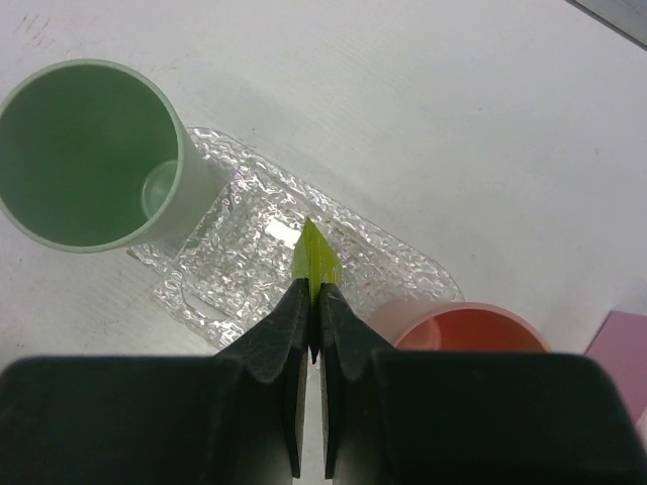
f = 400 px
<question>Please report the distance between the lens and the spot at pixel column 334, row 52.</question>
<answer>Approximately 12.2 in.</answer>
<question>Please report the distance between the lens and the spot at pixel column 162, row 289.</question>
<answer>Approximately 11.9 in.</answer>
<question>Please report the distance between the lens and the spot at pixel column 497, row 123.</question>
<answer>Approximately 12.3 in.</answer>
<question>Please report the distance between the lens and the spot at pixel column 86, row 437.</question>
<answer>Approximately 1.2 in.</answer>
